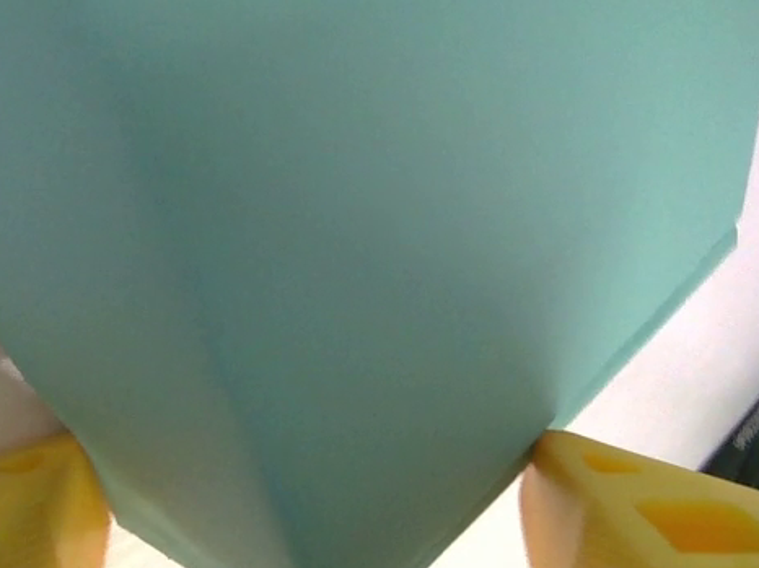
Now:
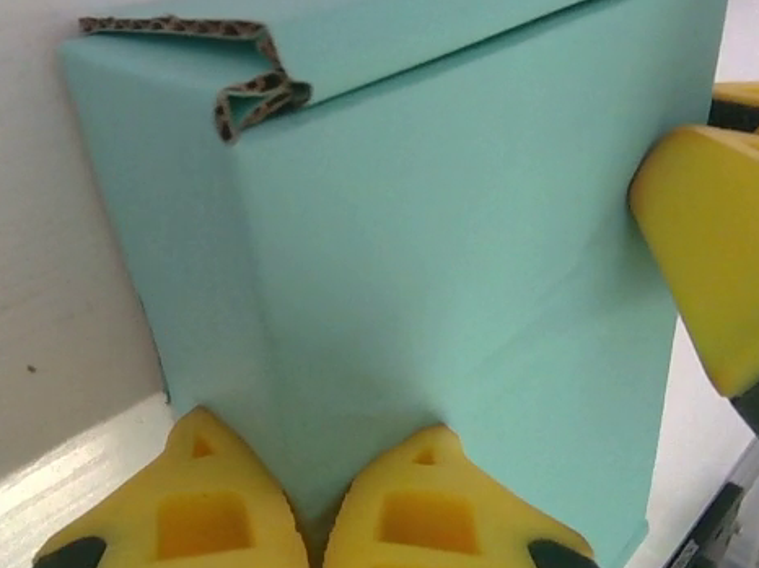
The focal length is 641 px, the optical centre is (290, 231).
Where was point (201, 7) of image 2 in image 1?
out of view
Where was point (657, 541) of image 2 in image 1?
[729, 388]
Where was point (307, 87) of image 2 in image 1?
out of view
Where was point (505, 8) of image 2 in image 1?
out of view
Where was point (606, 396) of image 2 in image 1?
out of view
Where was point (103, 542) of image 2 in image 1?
on the gripper
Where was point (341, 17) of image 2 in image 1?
out of view
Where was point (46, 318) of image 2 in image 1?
out of view
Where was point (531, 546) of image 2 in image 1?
on the gripper
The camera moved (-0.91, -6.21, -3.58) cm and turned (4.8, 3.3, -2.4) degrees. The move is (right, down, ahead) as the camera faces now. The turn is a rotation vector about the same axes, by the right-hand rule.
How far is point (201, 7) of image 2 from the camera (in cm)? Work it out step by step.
Same point in image 1: out of view, so can't triangulate
Depth: about 7.2 cm
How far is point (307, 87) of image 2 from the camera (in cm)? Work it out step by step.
Same point in image 1: out of view, so can't triangulate
Depth: about 5.8 cm
